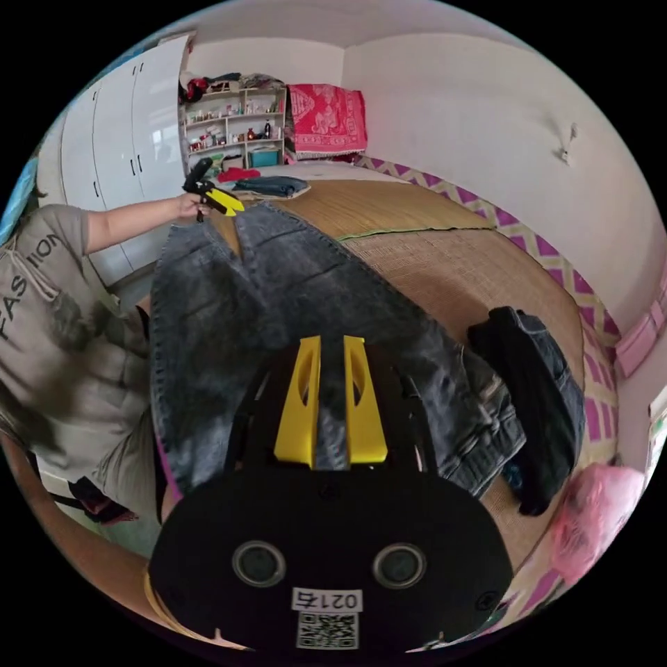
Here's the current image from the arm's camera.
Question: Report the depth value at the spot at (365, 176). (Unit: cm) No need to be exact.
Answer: 148cm

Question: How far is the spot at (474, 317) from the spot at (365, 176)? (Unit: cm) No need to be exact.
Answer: 180cm

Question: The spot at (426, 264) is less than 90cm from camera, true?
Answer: yep

